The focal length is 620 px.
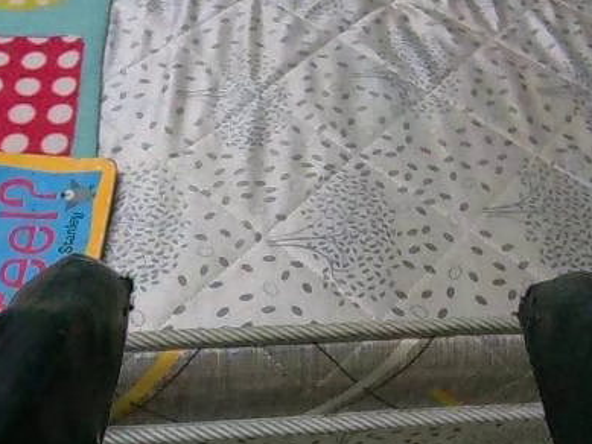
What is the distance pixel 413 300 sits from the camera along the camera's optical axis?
1.308ft

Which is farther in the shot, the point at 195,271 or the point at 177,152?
the point at 177,152

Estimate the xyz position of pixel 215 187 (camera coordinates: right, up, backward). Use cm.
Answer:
(-5.7, 2.3, -43.7)

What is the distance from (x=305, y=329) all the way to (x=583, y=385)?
0.987 feet

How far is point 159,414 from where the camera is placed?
1.253 ft

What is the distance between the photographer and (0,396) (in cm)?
6.0

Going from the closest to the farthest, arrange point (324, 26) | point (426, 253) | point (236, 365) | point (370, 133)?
point (236, 365) < point (426, 253) < point (370, 133) < point (324, 26)

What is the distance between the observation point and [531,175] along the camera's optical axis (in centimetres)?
47.2

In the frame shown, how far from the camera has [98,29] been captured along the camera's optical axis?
0.519m

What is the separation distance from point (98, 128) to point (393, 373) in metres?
0.274

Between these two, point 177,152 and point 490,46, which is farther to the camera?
point 490,46

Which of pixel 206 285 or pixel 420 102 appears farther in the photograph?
pixel 420 102

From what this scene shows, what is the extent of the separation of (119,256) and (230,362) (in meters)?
0.101

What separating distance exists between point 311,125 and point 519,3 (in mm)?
261

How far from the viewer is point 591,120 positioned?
513 millimetres

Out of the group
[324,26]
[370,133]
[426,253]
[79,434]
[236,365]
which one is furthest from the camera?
[324,26]

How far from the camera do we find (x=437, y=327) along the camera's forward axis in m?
0.390

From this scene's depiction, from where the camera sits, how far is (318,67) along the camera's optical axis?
52.0 cm

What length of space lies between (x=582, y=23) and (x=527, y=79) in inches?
4.19

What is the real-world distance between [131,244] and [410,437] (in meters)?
0.235

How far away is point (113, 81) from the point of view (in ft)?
1.609

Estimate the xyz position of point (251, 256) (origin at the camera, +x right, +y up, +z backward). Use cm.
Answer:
(-2.9, -2.3, -40.7)

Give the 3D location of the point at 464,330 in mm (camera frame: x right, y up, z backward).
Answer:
(105, -69, -391)
